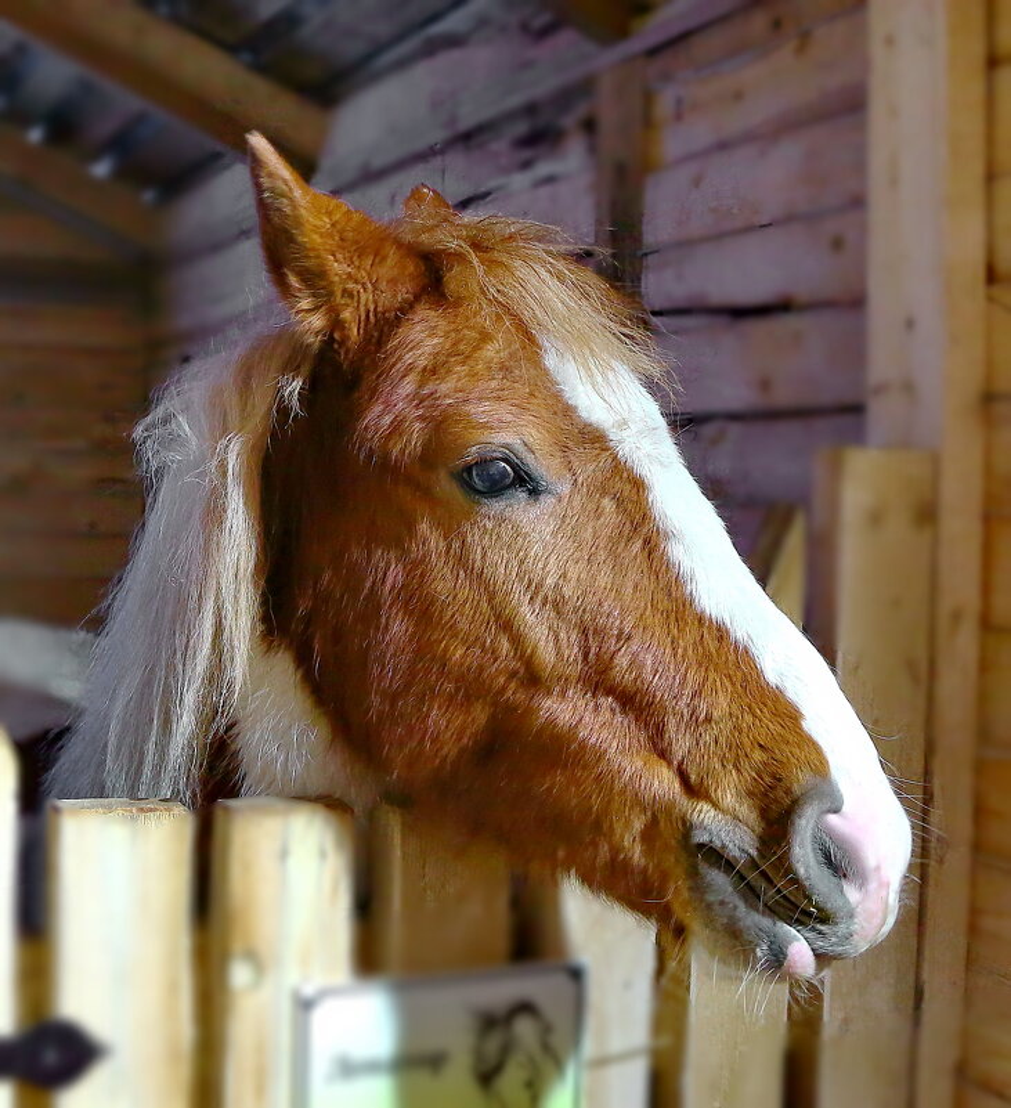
Depth to the vertical wooden slat at x=896, y=714, please. (Unit: feet)
4.9 feet
